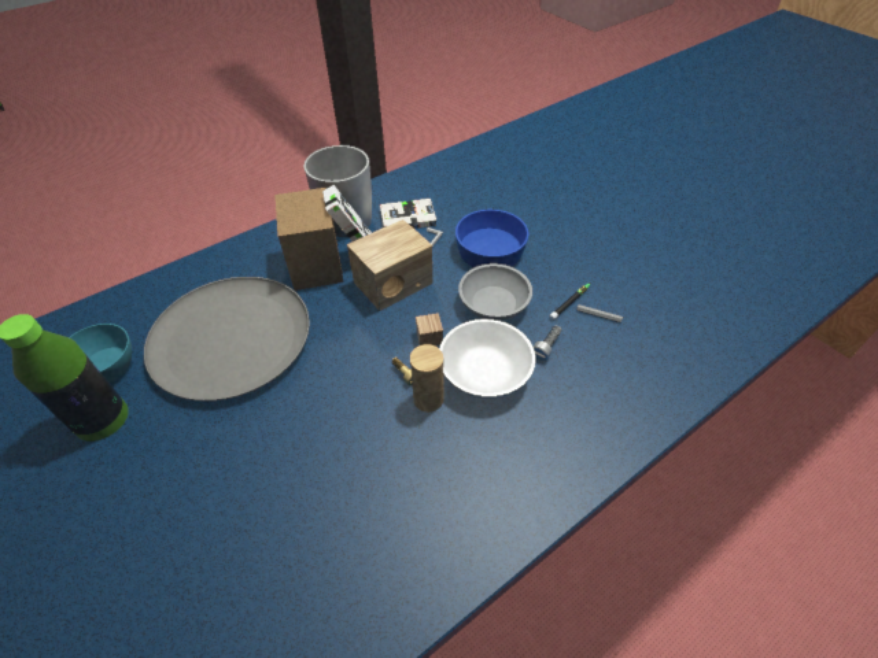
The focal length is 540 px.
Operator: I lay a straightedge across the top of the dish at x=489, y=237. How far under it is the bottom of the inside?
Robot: Roughly 30 millimeters
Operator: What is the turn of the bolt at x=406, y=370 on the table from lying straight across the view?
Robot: Roughly 49 deg
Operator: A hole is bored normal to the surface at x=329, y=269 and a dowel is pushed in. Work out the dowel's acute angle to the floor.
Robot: Roughly 0 deg
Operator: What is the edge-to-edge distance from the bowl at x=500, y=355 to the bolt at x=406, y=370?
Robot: Roughly 29 millimeters
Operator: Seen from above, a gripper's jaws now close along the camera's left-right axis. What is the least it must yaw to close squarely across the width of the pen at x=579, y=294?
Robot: Roughly 45 deg
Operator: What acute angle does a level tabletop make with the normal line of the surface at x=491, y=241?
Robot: Roughly 90 deg
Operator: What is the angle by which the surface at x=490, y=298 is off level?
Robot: Roughly 0 deg
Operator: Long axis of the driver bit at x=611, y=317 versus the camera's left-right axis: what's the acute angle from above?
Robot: Roughly 22 deg
